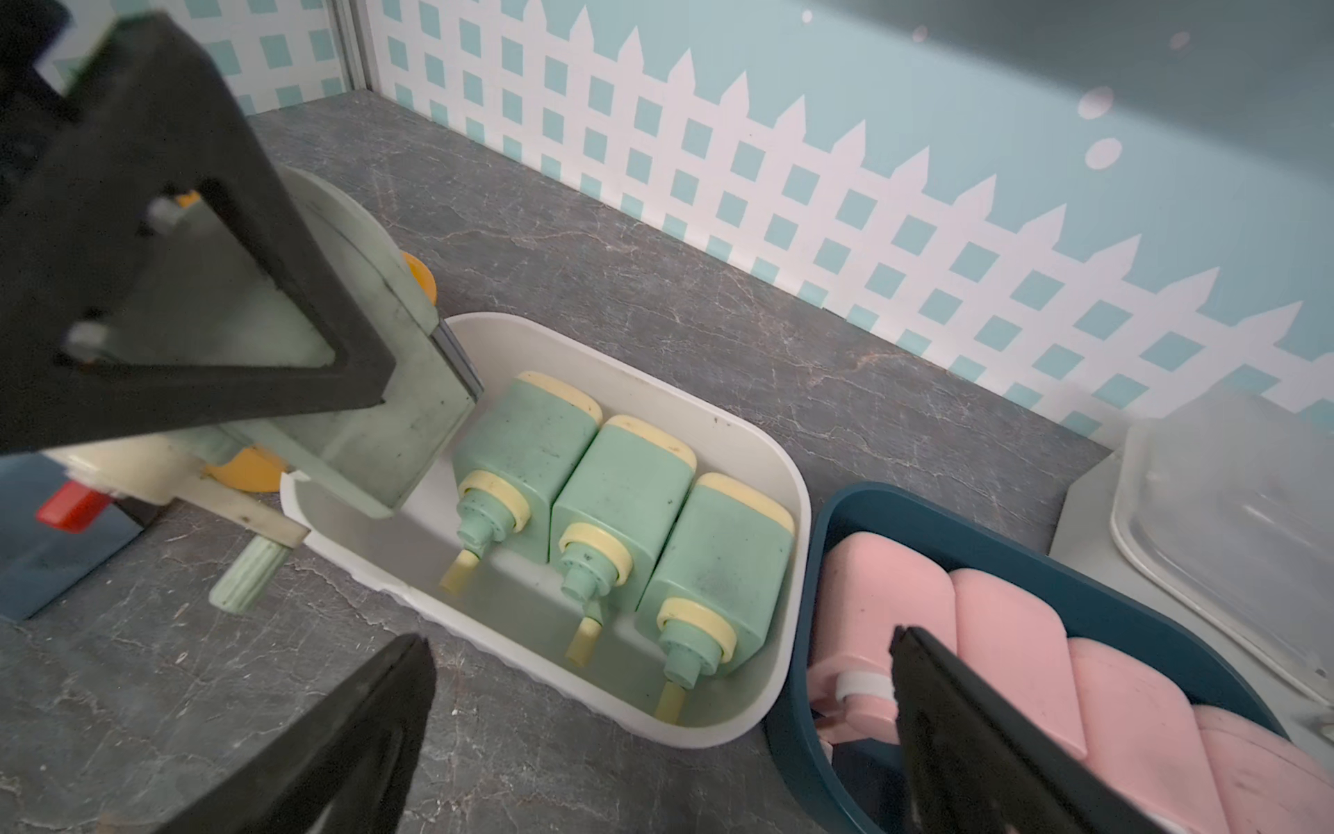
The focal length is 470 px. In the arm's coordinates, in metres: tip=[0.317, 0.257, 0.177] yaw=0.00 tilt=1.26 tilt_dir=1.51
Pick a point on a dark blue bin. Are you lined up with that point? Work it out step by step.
Dark blue bin: pixel (947, 540)
Where the gripper would land if it went straight down: (586, 798)
Error right in the image ~ 0.197 m
Error up in the image ~ 0.113 m
Image right, in the arm's axes = (cos(yaw), sin(yaw)) = (cos(0.00), sin(0.00)) = (1.000, 0.000)
Image up, in the arm's axes = (-sin(yaw), cos(yaw)) = (0.000, 1.000)
Move = error right * image right + error up * image up = 0.197 * (1.000, 0.000) + 0.113 * (0.000, 1.000) = (0.197, 0.113) m
Goal = tip + move = (0.317, 0.257) + (0.197, 0.113) = (0.514, 0.370) m
Length of the move = sqrt(0.197**2 + 0.113**2) = 0.227 m
Lined up (within 0.02 m)? 0.227 >= 0.02, so no
